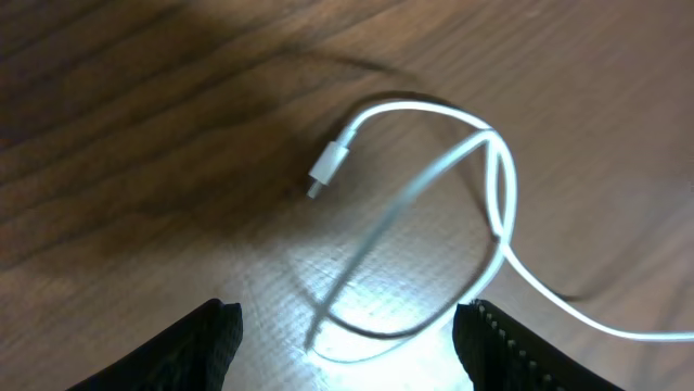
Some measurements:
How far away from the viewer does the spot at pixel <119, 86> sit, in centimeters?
12.7 cm.
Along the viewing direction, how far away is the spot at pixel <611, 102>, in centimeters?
18.0 cm.
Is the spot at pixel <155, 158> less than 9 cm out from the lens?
No.
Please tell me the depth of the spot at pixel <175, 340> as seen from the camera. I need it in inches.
2.8 in.
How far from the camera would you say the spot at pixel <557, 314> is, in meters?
0.182 m.
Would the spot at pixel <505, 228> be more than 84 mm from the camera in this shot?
Yes.
